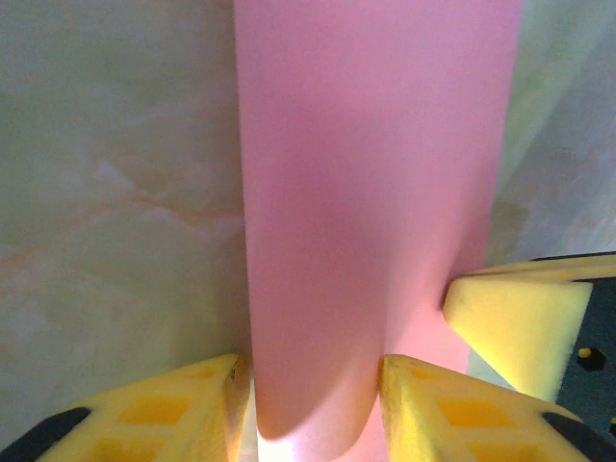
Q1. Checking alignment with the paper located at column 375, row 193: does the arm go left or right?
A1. right

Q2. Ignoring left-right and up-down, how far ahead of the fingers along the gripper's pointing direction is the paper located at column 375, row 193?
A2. 2.0 cm

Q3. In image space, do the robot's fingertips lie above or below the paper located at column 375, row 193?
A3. below

